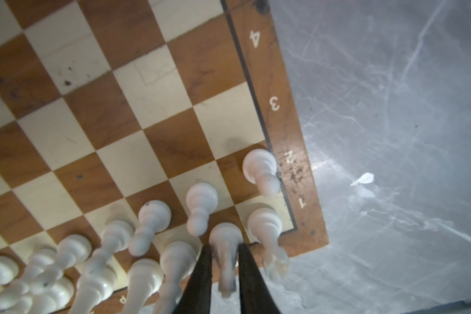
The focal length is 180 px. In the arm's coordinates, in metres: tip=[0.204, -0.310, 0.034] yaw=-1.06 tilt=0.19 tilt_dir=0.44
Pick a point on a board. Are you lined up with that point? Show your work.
Board: at (293, 152)
Going straight down, the gripper lands at: (224, 255)
Offset right in the image ≈ 0.034 m
Offset up in the image ≈ 0.052 m
Image right, in the arm's axes = (cos(yaw), sin(yaw)) = (cos(-1.06), sin(-1.06)) = (0.489, -0.872)
Image up, in the arm's axes = (-sin(yaw), cos(yaw)) = (0.872, 0.489)
Move = offset right × image right + offset up × image up = 0.034 × (0.489, -0.872) + 0.052 × (0.872, 0.489) = (0.062, -0.004) m
Goal = tip + move = (0.204, -0.310) + (0.062, -0.004) = (0.266, -0.314) m
Length of the move = √(0.062² + (-0.004)²) = 0.062 m
Lined up (within 0.02 m)? 0.062 ≥ 0.02, so no
